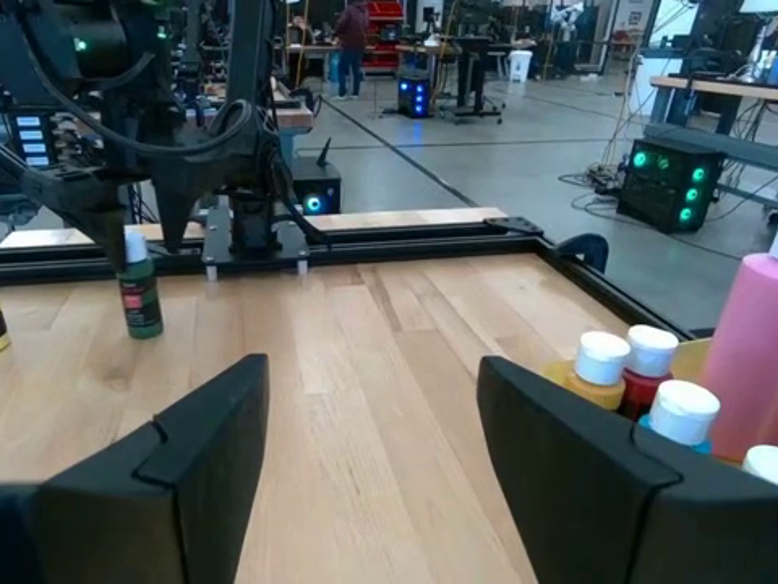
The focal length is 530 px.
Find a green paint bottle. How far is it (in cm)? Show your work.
Location: (140, 292)
Endpoints: (130, 232), (146, 338)
Apparent size = √((146 − 130)² + (338 − 232)²) = 107 px
True size ≈ 10.2 cm
Distance = focal length × true size / apparent size = 530 × 10.2 / 107 = 50.5 cm
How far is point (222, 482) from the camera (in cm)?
7.4
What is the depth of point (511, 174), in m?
4.214
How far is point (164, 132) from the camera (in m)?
0.415
